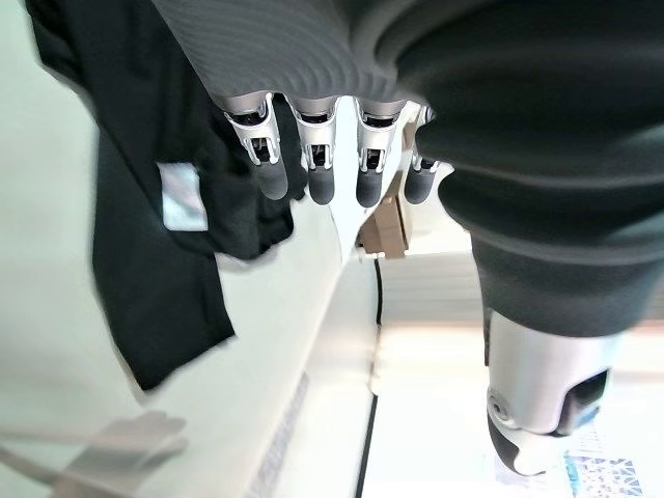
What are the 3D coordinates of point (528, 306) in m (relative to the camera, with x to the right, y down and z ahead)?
(0.041, 0.009, 0.070)

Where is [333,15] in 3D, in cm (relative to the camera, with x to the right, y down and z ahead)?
(-0.1, -4.6, 6.0)

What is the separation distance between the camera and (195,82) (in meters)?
0.31

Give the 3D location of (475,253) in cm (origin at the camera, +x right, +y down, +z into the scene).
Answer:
(3.2, -0.3, 7.7)

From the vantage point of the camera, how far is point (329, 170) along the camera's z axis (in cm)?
17.2

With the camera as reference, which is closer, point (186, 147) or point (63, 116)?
point (63, 116)

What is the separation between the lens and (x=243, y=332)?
41.8cm

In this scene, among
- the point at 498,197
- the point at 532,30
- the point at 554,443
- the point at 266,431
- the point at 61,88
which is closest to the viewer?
the point at 532,30

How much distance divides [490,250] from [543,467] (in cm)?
6.7

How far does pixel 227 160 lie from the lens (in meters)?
0.33

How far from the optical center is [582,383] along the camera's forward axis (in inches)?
2.91

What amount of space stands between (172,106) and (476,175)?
0.33 m

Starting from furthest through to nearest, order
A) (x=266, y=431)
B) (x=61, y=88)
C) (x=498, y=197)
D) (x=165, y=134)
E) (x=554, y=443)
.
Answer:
1. (x=266, y=431)
2. (x=165, y=134)
3. (x=61, y=88)
4. (x=554, y=443)
5. (x=498, y=197)

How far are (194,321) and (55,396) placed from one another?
0.12 m

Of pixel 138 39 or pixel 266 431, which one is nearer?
pixel 138 39

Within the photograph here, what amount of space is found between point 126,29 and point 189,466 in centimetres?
44.3

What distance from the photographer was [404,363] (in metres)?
2.18

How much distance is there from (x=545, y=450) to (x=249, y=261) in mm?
380

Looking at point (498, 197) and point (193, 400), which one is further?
point (193, 400)

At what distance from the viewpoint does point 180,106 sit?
312 millimetres

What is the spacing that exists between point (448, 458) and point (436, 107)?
2.09 meters

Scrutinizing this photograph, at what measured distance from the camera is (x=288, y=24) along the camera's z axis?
0.211 ft

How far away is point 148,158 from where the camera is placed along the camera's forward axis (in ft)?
1.01
